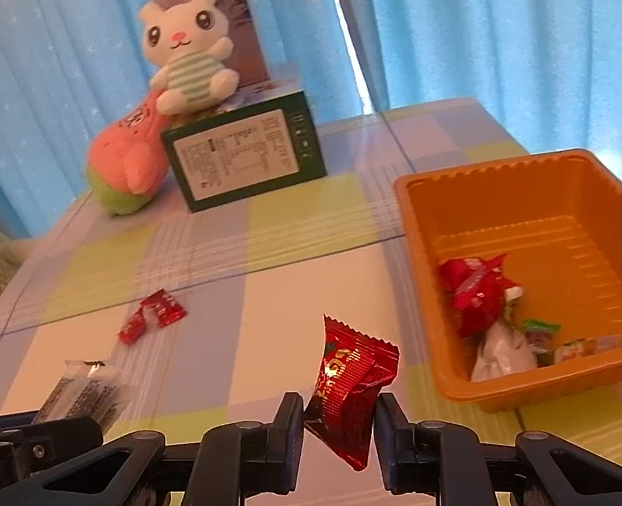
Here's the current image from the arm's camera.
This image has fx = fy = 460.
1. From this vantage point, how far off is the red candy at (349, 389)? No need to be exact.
0.14 meters
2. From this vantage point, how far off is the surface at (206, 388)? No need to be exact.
0.39 meters
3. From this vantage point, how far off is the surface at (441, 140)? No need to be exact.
0.66 meters
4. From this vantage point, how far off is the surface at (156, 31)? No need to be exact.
0.57 meters
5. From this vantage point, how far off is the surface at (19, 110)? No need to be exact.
1.13 meters
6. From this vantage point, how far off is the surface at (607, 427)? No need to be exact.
0.26 meters
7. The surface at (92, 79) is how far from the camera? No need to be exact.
0.96 meters
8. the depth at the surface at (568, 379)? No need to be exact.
0.23 meters
